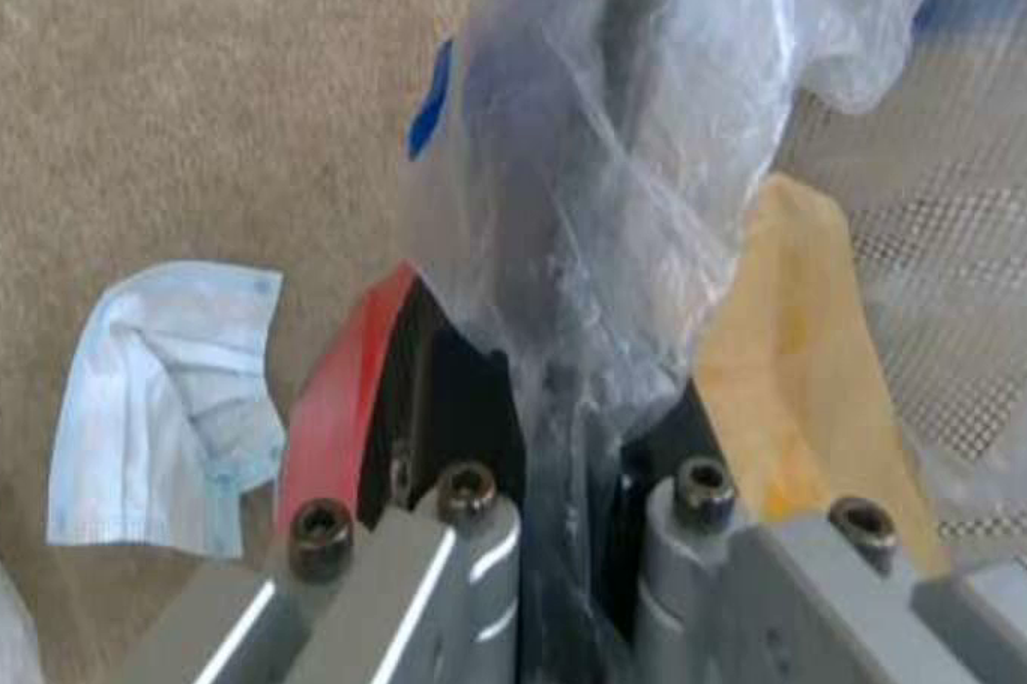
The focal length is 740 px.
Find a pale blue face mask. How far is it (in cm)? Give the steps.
Location: (171, 428)
Edge pixels: (65, 397), (276, 414)
Span in the image = √((276 − 65)² + (414 − 397)²) = 212 px
Real span ≈ 10.2 cm
Depth = focal length × real span ÷ span in the image = 740 × 10.2 ÷ 212 = 35.6 cm
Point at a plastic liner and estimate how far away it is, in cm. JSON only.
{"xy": [622, 117], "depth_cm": 10.3}
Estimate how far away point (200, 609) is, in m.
0.075
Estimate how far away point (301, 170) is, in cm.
41.2
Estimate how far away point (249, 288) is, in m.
0.379
